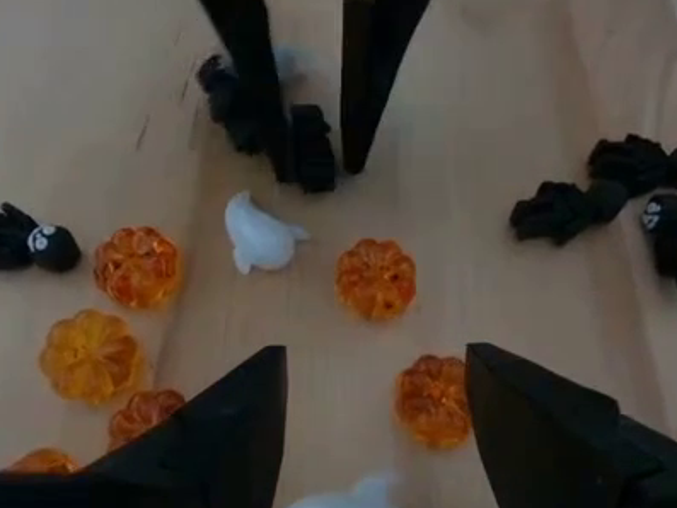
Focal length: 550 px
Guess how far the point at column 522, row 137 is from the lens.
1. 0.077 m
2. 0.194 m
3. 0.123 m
2.
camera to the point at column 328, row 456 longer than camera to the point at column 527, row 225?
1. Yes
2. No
2.
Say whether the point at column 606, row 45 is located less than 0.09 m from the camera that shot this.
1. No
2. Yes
1.
